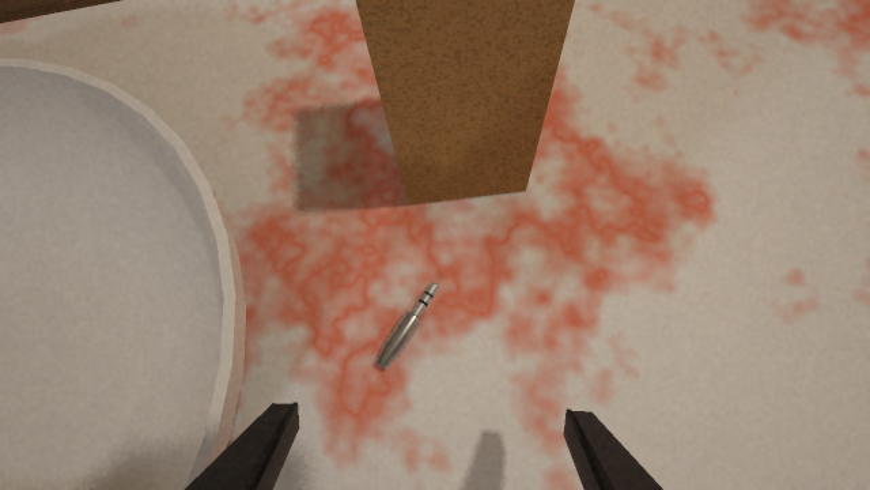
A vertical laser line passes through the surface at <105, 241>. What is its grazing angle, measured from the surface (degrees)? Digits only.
59
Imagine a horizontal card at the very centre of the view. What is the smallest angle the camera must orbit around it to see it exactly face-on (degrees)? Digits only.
21
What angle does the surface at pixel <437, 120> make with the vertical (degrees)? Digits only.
0
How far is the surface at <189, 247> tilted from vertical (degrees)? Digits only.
48
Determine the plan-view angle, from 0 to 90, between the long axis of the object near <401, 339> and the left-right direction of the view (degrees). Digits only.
57
